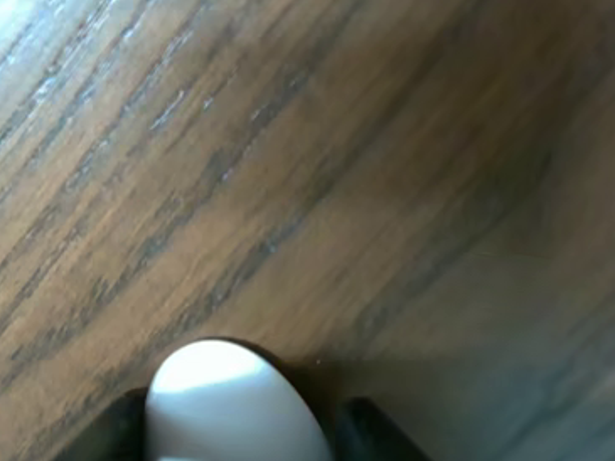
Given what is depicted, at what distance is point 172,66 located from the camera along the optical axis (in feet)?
0.24

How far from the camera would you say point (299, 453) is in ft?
0.32

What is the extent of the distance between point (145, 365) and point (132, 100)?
4.4cm

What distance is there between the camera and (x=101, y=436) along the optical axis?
72 millimetres

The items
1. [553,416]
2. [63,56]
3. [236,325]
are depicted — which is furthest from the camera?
[553,416]

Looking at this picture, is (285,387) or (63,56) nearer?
(63,56)

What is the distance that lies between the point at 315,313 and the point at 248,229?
0.02m

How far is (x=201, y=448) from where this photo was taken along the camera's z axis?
0.09m

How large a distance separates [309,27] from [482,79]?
0.089 ft

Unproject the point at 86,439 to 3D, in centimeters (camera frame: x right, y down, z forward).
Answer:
(-3.0, 2.9, 7.1)

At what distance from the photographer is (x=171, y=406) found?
91 mm

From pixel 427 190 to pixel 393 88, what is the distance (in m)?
0.02

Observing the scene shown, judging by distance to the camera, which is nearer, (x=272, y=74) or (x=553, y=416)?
(x=272, y=74)

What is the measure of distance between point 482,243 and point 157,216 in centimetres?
5.3

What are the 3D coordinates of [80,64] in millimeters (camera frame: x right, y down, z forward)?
(-31, -23, 70)

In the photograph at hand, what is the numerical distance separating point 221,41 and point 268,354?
0.05 m

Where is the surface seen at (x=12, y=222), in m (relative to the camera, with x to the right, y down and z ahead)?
(-0.044, -0.001, 0.076)

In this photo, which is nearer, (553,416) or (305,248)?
(305,248)

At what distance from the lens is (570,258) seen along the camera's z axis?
3.93 inches

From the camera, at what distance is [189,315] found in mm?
88

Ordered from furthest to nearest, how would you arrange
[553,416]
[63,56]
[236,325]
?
[553,416], [236,325], [63,56]

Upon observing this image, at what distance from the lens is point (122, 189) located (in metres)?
0.08

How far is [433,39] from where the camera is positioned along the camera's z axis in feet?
0.26
